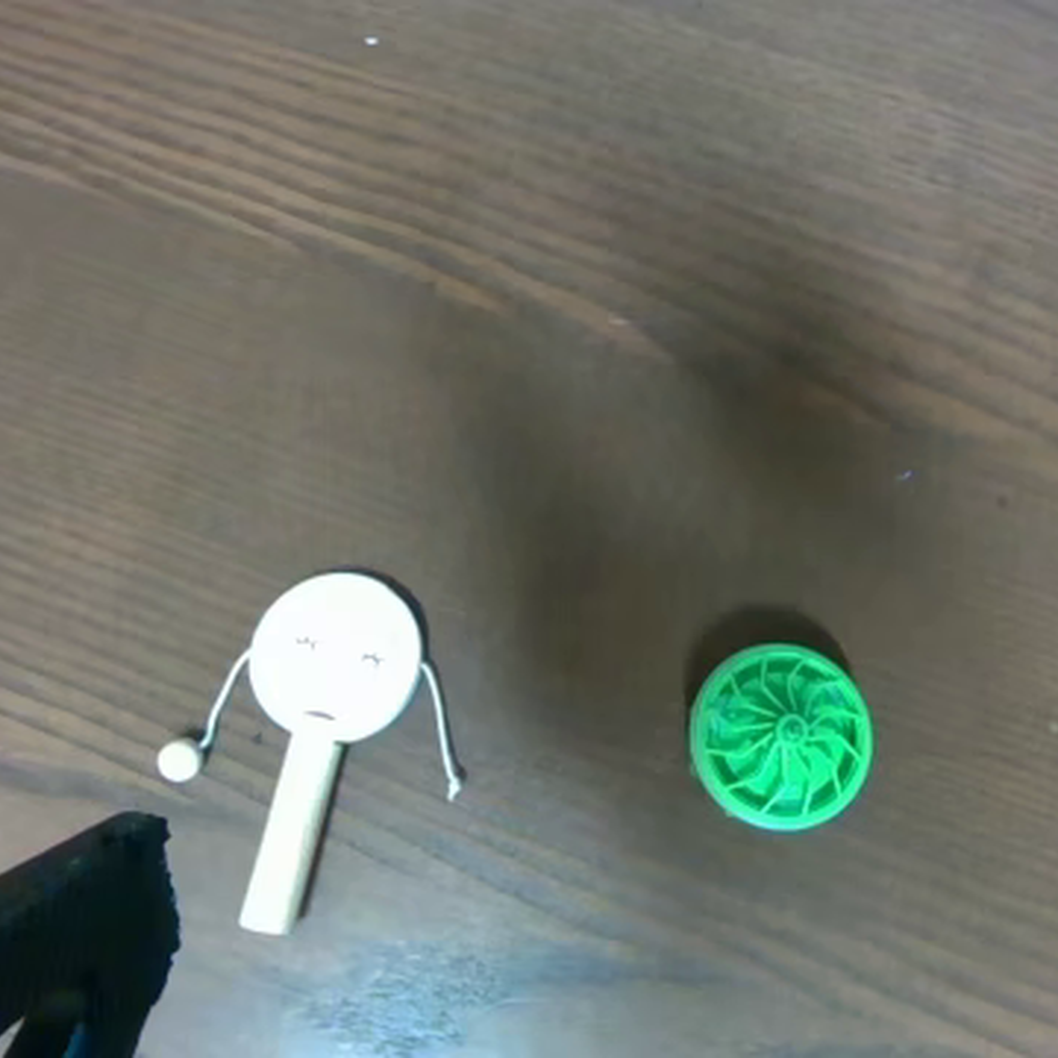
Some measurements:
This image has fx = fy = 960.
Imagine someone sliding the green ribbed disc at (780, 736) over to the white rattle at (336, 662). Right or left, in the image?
left

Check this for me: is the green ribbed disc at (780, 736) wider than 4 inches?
No

